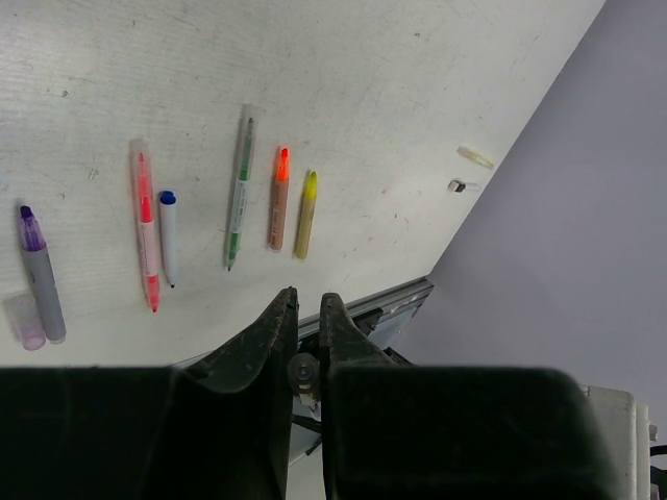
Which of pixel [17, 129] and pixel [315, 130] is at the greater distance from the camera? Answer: Looks like pixel [315, 130].
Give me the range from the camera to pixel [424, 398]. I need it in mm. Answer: The depth is 33 mm.
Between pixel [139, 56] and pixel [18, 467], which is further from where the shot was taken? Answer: It's pixel [139, 56].
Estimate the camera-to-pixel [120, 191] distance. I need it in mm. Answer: Somewhere near 239 mm.
